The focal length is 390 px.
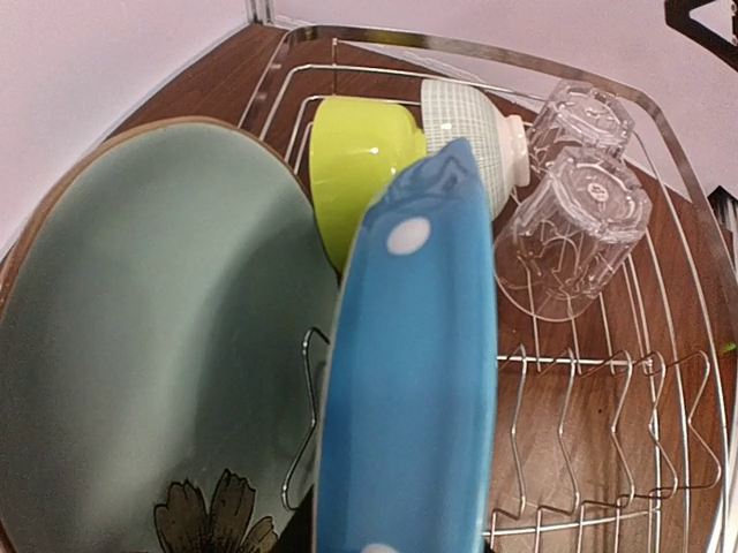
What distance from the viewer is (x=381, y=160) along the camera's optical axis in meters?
0.183

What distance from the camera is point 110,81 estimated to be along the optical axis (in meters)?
0.322

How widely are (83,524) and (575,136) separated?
294 mm

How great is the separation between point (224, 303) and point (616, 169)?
0.220 metres

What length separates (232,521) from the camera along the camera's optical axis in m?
0.126

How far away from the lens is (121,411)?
3.37 inches

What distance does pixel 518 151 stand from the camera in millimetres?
215

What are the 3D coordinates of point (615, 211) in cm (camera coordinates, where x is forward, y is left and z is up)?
(18.1, -12.8, 4.2)

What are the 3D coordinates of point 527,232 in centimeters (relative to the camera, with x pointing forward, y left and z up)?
(21.4, -8.7, 3.3)

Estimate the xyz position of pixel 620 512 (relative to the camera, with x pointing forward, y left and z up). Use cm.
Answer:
(21.1, -17.6, -16.3)

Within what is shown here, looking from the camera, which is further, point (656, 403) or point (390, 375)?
point (656, 403)

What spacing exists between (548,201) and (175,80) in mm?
432

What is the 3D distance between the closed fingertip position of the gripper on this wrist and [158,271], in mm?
88

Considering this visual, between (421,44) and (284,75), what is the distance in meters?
0.189

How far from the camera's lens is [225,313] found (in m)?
0.135

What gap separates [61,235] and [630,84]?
1.654 feet

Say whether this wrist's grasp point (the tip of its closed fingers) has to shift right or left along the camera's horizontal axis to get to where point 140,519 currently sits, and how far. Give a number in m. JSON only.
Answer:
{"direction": "left", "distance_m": 0.068}

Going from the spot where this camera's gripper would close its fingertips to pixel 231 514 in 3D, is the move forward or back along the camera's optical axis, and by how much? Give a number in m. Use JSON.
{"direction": "forward", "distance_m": 0.033}

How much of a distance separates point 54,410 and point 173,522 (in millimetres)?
58

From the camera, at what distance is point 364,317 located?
63mm

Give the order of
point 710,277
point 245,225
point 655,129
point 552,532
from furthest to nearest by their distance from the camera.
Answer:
point 655,129 → point 710,277 → point 552,532 → point 245,225

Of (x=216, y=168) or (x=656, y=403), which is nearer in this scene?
(x=216, y=168)

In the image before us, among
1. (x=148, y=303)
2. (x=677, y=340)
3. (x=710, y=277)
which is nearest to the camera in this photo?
(x=148, y=303)

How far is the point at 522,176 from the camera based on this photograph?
0.225 meters

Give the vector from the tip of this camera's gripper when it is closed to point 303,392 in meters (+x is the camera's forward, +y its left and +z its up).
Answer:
(0.093, 0.038, 0.001)

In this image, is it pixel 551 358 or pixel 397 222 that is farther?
pixel 551 358

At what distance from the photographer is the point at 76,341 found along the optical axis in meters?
0.071
